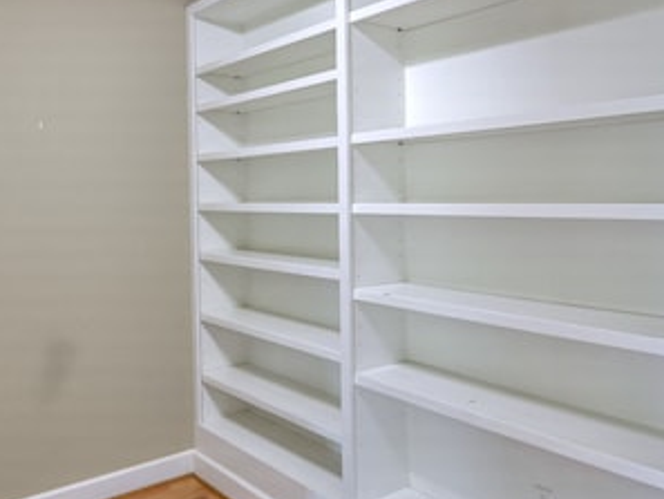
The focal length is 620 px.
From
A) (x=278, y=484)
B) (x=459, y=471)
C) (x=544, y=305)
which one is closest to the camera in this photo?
(x=544, y=305)

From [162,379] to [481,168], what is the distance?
6.15 feet

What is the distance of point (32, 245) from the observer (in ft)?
8.62

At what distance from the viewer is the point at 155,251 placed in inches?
117

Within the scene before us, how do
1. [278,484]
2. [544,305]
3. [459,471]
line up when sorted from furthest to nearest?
[278,484]
[459,471]
[544,305]

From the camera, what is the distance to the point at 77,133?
270 cm

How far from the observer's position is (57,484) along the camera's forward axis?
9.06ft

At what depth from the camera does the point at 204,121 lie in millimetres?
2987

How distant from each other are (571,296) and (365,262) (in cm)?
68

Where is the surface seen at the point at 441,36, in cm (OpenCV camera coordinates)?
(38, -74, 214)

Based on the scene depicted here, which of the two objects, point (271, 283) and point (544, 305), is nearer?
point (544, 305)

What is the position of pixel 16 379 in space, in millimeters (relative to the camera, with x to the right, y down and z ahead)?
(-1344, 545, 2629)

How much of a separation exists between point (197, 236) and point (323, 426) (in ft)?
3.76

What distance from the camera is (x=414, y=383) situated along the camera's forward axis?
211 centimetres

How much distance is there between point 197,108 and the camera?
2945 millimetres

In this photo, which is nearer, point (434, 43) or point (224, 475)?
point (434, 43)

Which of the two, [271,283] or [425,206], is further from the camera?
[271,283]

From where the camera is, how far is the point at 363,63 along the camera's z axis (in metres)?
2.14

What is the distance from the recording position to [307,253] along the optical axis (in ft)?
9.34

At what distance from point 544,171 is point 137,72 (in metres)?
1.92

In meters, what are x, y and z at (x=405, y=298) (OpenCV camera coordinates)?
(0.24, 0.15, 2.05)

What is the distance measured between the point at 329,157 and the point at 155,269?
1.02 metres

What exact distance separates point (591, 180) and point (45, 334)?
2.24 meters
